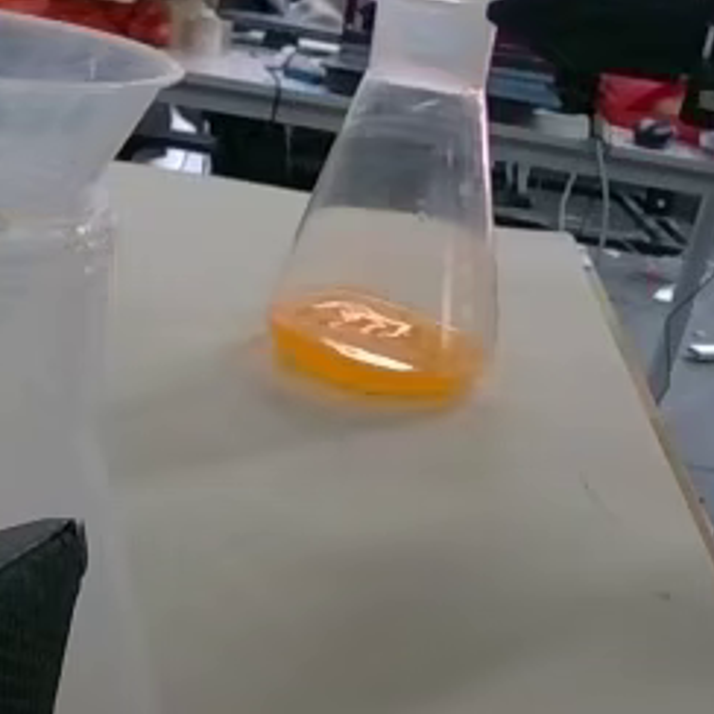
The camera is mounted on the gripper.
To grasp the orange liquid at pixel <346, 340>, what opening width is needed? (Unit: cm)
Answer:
In reality, the orange liquid at pixel <346, 340> is 3.9 cm wide.
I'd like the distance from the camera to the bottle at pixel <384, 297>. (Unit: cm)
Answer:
Relative to the camera, the bottle at pixel <384, 297> sits at a depth of 44.3 cm.
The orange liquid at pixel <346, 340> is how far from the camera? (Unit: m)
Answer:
The orange liquid at pixel <346, 340> lies at roughly 0.454 m from the camera.
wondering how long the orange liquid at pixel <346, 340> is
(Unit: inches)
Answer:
At its longest, the orange liquid at pixel <346, 340> measures roughly 3.4 in.
